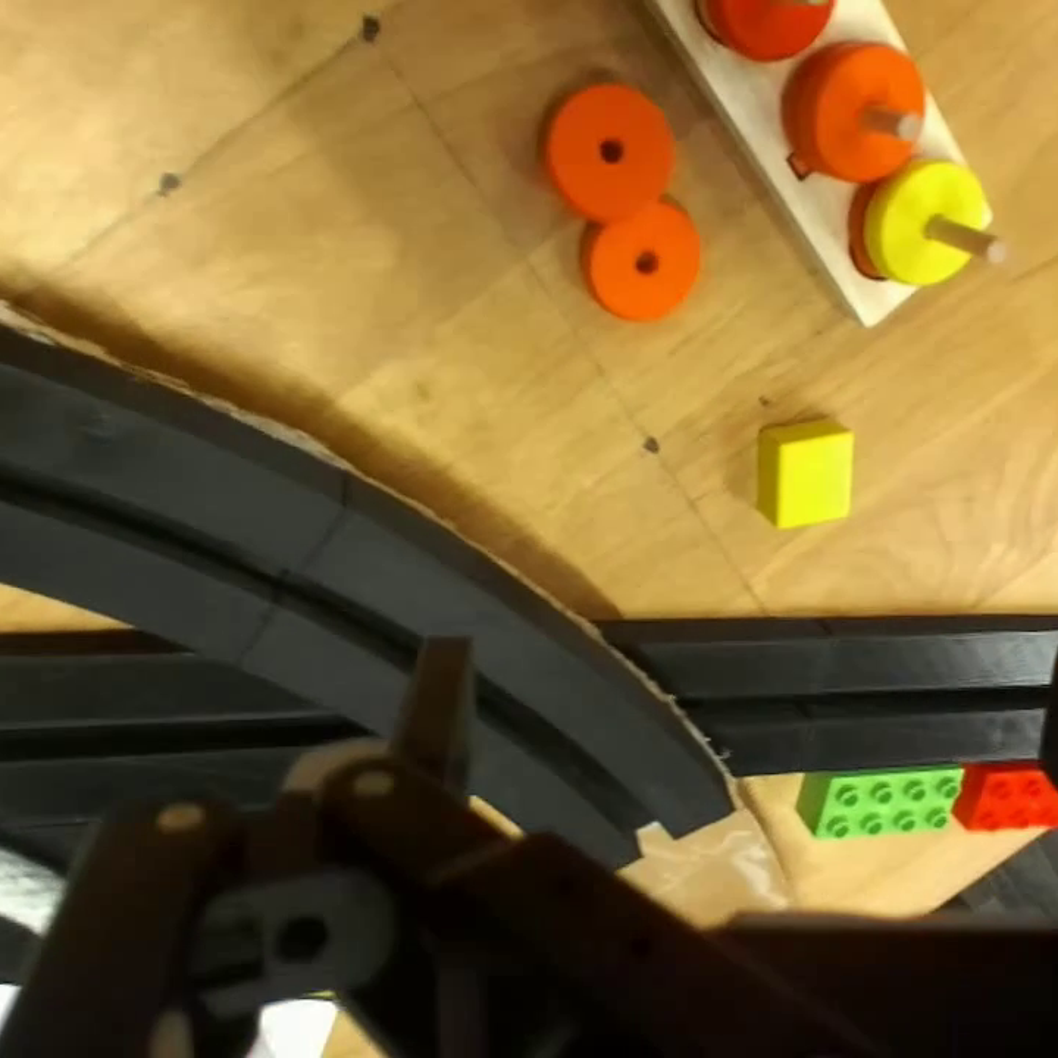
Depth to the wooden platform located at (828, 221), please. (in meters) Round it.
0.33 m
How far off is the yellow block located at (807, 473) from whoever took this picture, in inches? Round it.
15 in
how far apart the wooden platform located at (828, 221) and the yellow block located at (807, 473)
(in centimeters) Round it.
8 cm
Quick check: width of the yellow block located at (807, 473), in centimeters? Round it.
3 cm
